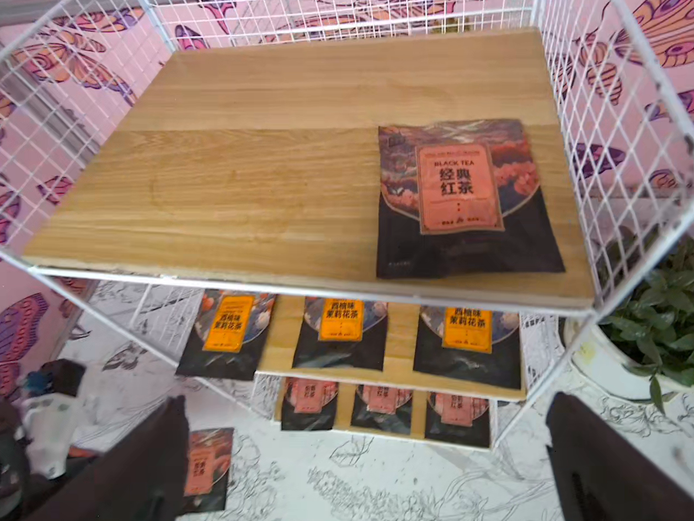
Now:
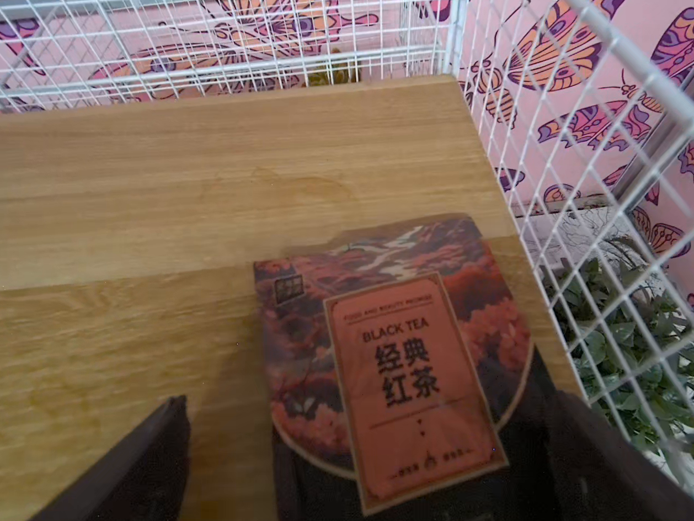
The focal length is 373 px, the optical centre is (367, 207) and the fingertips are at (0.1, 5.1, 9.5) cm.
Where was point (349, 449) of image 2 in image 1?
[417, 209]
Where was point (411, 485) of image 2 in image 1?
[447, 228]
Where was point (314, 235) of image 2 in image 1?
[423, 117]
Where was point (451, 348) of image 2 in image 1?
[485, 176]
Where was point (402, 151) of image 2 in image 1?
[487, 74]
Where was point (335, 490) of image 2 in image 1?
[407, 223]
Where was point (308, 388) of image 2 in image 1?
[400, 183]
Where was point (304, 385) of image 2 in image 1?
[399, 182]
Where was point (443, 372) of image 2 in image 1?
[476, 185]
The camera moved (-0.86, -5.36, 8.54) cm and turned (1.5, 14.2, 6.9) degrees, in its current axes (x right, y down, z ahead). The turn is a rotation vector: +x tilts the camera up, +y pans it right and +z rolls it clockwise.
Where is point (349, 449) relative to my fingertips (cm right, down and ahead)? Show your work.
Same point in image 1: (417, 209)
Lens distortion: small
With the camera's turn undone = (417, 209) rotated by (-1.5, -14.2, -6.9) degrees = (325, 218)
Parallax in y = 218 - 449 = -231 px
Pixels from centre = 218 - 207 = 11 px
Depth = (focal length * move down - pixels from centre * move ahead) / parallax = (373 * (-5.36) - 11 * 8.54) / (-231) = (-1999.28 - 93.94) / (-231) = -2093.22 / (-231) = 9.1 cm
Right of the camera: about -0.4 cm
Down from the camera: about 5.5 cm
Offset = (right, down, depth) - fingertips = (-0.4, 5.5, 9.1) - (0.1, 5.1, 9.5) = (-0.5, 0.4, -0.4) cm
Between the fingers? yes
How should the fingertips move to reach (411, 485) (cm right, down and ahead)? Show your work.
Same point in image 1: (447, 228)
Lens distortion: small
With the camera's turn undone = (447, 228) rotated by (-1.5, -14.2, -6.9) degrees = (356, 233)
Parallax in y = 233 - 485 = -252 px
Pixels from centre = 233 - 207 = 26 px
Depth = (focal length * move down - pixels from centre * move ahead) / parallax = (373 * (-5.36) - 26 * 8.54) / (-252) = (-1999.28 - 222.04) / (-252) = -2221.32 / (-252) = 8.8 cm
Right of the camera: about 1.0 cm
Down from the camera: about 6.1 cm
Offset = (right, down, depth) - fingertips = (1.0, 6.1, 8.8) - (0.1, 5.1, 9.5) = (0.9, 1.0, -0.7) cm
Between the fingers? yes
